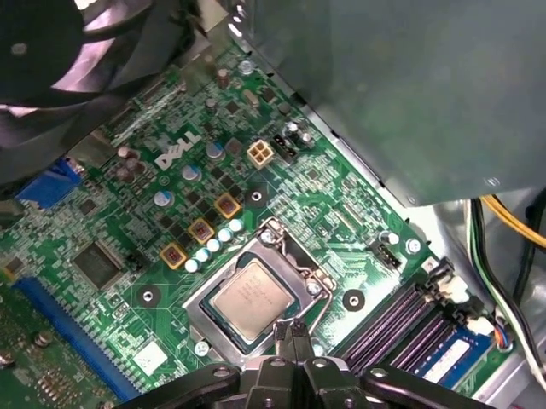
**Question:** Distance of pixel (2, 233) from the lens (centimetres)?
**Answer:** The depth of pixel (2, 233) is 16.8cm.

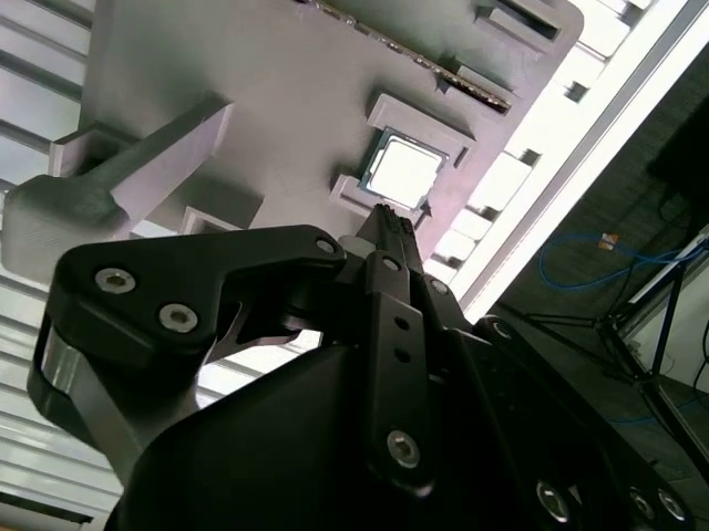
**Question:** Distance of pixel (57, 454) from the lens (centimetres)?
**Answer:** The depth of pixel (57, 454) is 41.8cm.

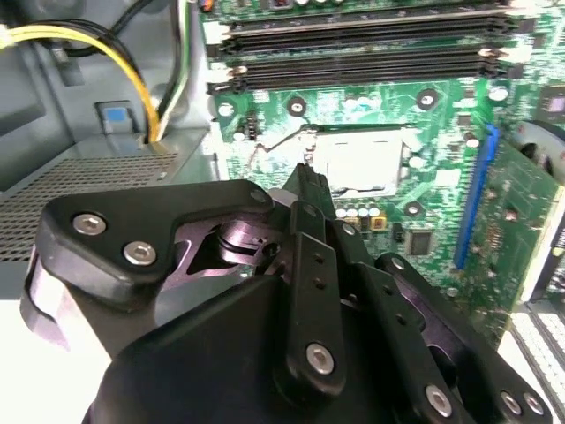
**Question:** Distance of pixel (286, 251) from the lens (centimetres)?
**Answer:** The depth of pixel (286, 251) is 10.0cm.

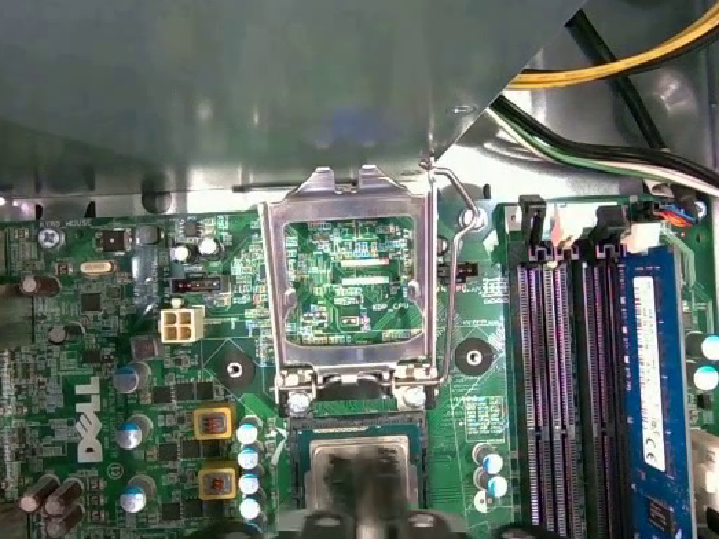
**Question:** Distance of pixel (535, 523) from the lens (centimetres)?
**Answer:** The depth of pixel (535, 523) is 17.0cm.

